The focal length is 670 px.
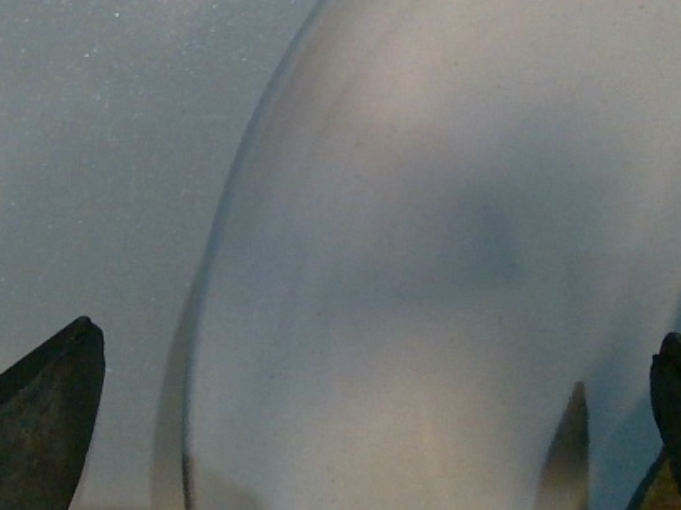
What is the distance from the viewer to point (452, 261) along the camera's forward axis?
4.43 inches

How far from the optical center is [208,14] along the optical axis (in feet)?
0.35

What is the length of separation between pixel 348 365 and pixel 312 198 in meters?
0.03

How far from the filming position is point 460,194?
112 mm

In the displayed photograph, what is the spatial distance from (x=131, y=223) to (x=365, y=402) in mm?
48

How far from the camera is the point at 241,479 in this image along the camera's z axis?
0.331 ft

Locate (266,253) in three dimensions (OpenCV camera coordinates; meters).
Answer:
(-0.011, 0.000, 0.102)

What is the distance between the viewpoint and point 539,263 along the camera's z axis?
11.7 centimetres

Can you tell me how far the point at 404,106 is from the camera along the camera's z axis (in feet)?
0.35

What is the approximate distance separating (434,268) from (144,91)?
56mm

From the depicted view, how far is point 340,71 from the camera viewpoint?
0.10 m

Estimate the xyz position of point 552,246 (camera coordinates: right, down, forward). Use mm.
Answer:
(37, -2, 117)

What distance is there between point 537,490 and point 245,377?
5.7cm

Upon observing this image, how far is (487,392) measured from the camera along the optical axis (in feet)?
0.38

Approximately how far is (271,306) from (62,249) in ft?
0.12

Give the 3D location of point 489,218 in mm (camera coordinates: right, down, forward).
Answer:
(25, -6, 114)

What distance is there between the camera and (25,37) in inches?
4.01

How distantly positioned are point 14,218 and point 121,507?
0.164ft
